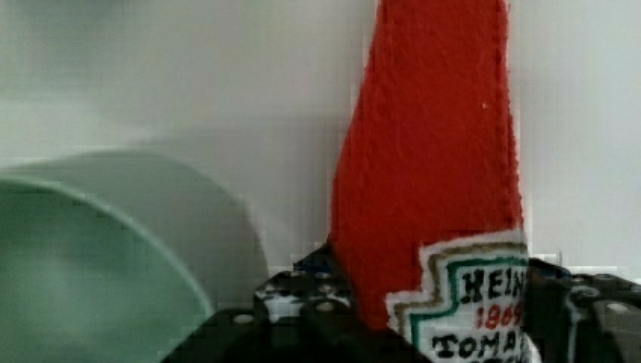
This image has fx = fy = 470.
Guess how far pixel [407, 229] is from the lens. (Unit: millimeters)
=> 140mm, roughly.
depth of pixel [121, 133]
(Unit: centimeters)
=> Looks like 18.8cm.
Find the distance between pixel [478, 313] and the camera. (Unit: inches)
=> About 5.3in.
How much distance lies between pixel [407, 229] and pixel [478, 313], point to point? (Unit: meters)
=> 0.031m
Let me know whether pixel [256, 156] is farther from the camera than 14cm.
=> yes
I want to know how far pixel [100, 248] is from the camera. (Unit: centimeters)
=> Looks like 19.2cm.
